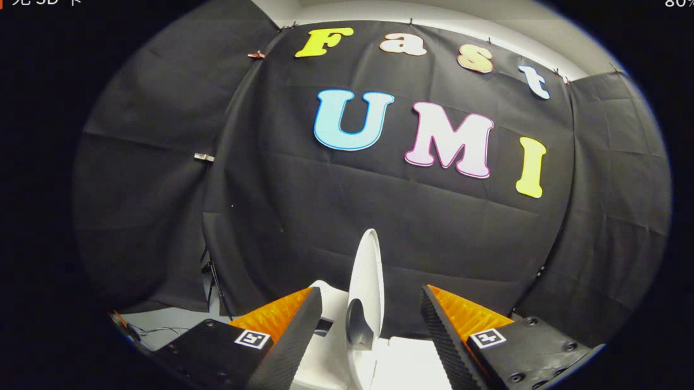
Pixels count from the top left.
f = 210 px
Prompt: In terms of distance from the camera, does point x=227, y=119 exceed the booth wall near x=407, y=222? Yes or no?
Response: yes

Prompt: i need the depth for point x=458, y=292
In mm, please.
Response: 672 millimetres

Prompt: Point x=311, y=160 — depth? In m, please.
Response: 0.784 metres

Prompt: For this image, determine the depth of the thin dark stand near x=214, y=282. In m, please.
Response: 0.831 metres

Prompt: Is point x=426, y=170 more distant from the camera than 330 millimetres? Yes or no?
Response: yes

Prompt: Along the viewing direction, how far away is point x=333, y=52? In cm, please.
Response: 82.2 centimetres

